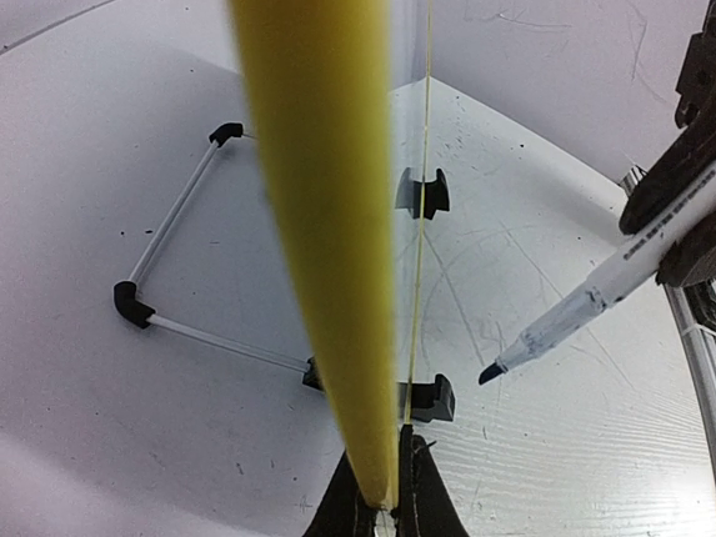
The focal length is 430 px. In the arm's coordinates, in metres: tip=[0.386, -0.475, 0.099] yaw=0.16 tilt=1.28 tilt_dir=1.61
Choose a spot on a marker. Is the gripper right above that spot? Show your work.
Marker: pixel (631, 265)
Going straight down, the gripper lands at: (303, 500)
Gap right in the picture ≈ 0.034 m
Gap up in the picture ≈ 0.022 m
Picture right, in the arm's axes = (cos(yaw), sin(yaw)) = (cos(0.16), sin(0.16)) = (0.987, 0.159)
Picture up, in the arm's axes = (-sin(yaw), cos(yaw)) = (-0.159, 0.987)
Move = gap right * picture right + gap up * picture up = 0.034 * (0.987, 0.159) + 0.022 * (-0.159, 0.987) = (0.030, 0.027) m
New position = tip + move = (0.386, -0.475) + (0.030, 0.027) = (0.416, -0.448) m
Length of the move = sqrt(0.030^2 + 0.027^2) = 0.040 m
Lined up (within 0.02 m)? 0.040 >= 0.02, so no
